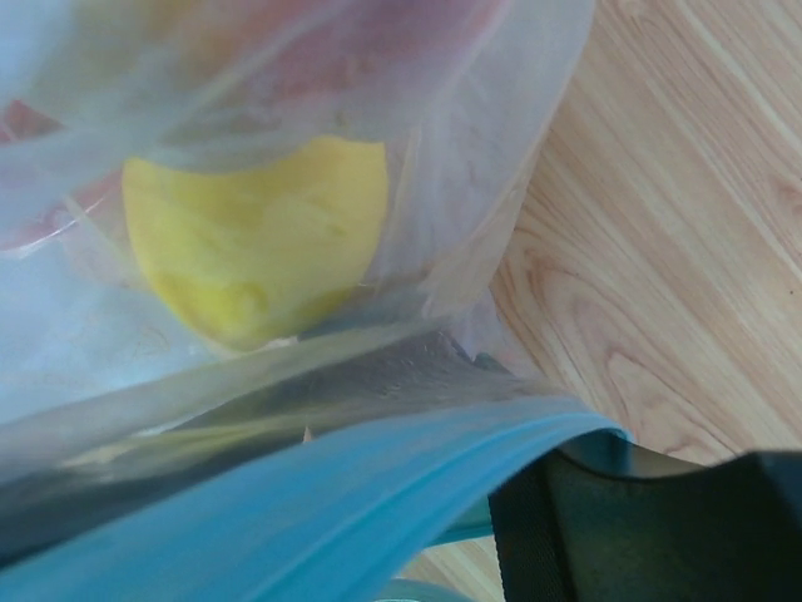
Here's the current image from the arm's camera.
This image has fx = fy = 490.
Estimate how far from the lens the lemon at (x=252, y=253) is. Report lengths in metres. The camera is 0.15 metres from the lemon at (x=252, y=253).
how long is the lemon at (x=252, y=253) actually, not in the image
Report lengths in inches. Around 3 inches, longest side.
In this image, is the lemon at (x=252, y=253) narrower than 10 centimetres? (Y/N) Y
